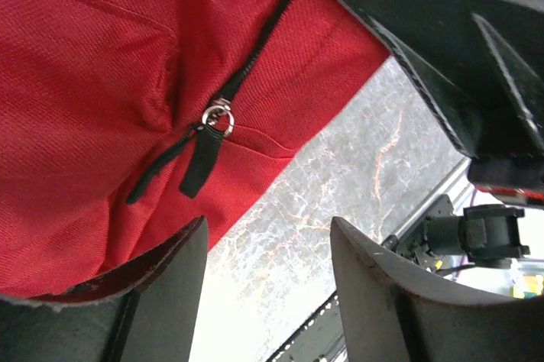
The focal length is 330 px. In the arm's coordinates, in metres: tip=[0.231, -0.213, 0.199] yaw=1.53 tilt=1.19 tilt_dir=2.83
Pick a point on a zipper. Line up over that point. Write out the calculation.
Zipper: at (208, 135)
Spot straight below the gripper: (155, 243)
Error right in the image: about -0.032 m (measured in the arm's xy plane; from this camera angle, the point appears right of the landing spot)
Error up in the image: about 0.035 m
Image right, in the arm's axes = (cos(yaw), sin(yaw)) = (cos(1.53), sin(1.53)) = (0.041, 0.999)
Image up, in the arm's axes = (-sin(yaw), cos(yaw)) = (-0.999, 0.041)
Move = error right * image right + error up * image up = -0.032 * (0.041, 0.999) + 0.035 * (-0.999, 0.041) = (-0.036, -0.031) m
Goal = tip + move = (0.231, -0.213) + (-0.036, -0.031) = (0.195, -0.244) m
Length of the move = sqrt((-0.036)^2 + (-0.031)^2) = 0.048 m
Already lined up (within 0.02 m)? 0.048 >= 0.02, so no
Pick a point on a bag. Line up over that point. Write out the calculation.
Bag: at (85, 79)
Spot straight below the gripper: (155, 243)
Error right in the image: about -0.078 m
Error up in the image: about 0.046 m
Image right, in the arm's axes = (cos(yaw), sin(yaw)) = (cos(1.53), sin(1.53)) = (0.041, 0.999)
Image up, in the arm's axes = (-sin(yaw), cos(yaw)) = (-0.999, 0.041)
Move = error right * image right + error up * image up = -0.078 * (0.041, 0.999) + 0.046 * (-0.999, 0.041) = (-0.049, -0.076) m
Goal = tip + move = (0.231, -0.213) + (-0.049, -0.076) = (0.182, -0.289) m
Length of the move = sqrt((-0.049)^2 + (-0.076)^2) = 0.090 m
Already lined up (within 0.02 m)? 0.090 >= 0.02, so no
